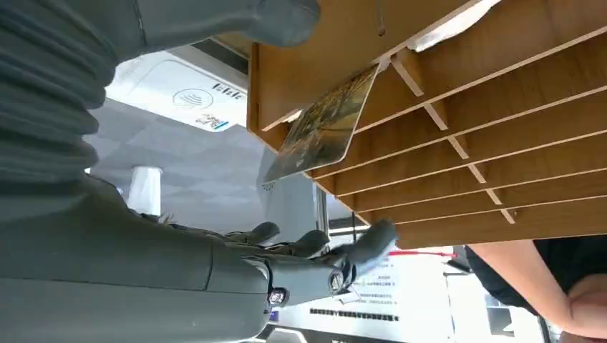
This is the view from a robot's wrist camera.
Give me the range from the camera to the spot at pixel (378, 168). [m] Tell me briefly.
0.22 m, roughly.
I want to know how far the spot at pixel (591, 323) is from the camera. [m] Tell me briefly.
I'd say 0.49 m.
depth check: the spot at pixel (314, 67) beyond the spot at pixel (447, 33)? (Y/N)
Y
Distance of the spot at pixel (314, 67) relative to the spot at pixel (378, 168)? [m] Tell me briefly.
About 0.09 m apart.
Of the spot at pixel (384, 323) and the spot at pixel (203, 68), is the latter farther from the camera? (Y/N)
N
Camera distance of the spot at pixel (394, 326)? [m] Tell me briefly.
The depth is 4.49 m.
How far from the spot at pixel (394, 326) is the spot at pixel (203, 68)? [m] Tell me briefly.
Just about 5.06 m.
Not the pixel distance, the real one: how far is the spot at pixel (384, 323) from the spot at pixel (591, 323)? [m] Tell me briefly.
Straight line: 4.55 m.
